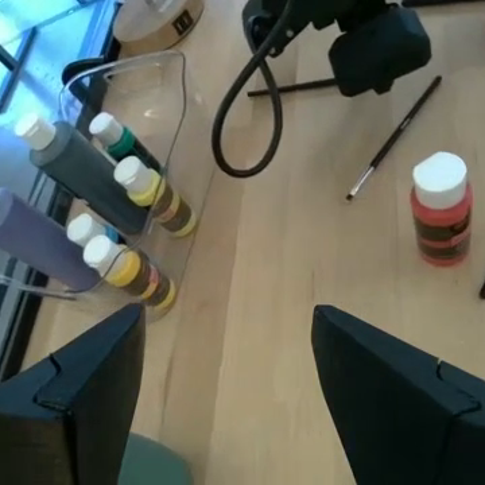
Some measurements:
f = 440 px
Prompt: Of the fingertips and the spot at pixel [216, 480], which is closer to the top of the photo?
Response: the fingertips

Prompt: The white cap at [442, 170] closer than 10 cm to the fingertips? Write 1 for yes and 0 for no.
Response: 0

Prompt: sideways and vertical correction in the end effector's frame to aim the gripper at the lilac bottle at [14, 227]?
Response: 6.4 in to the left and 2.3 in down

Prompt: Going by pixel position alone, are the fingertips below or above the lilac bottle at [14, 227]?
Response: below

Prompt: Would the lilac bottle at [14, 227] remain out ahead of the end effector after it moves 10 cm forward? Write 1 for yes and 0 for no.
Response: 1

